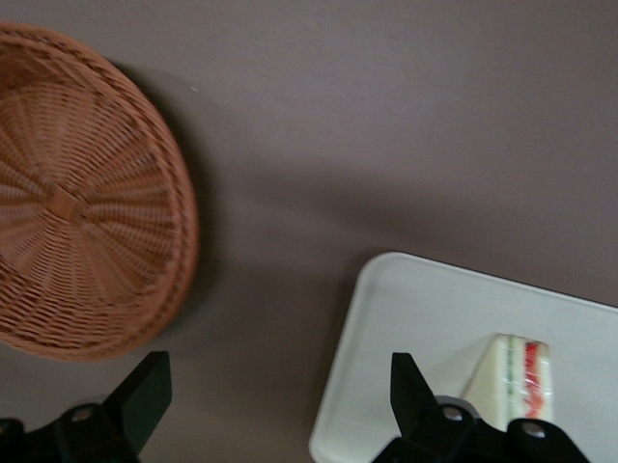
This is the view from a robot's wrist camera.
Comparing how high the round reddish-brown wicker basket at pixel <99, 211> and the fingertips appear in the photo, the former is higher.
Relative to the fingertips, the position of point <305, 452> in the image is lower.
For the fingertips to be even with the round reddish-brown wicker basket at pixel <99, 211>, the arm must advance 204 millimetres.
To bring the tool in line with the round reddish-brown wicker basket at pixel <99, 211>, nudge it left.
